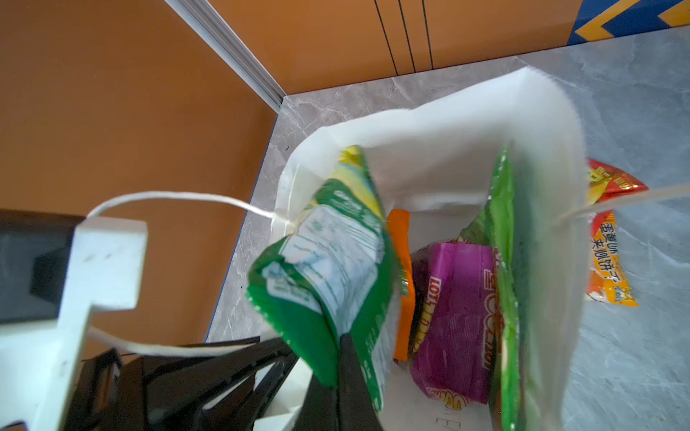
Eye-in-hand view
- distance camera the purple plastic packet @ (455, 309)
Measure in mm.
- Around 215 mm.
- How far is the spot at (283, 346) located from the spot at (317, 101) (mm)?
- Roughly 551 mm.
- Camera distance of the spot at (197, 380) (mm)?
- It's roughly 118 mm from the lens.
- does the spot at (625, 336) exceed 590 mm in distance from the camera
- no
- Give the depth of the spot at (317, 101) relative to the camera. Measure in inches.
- 23.4 in or so.
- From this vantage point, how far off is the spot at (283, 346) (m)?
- Estimated at 0.148 m.
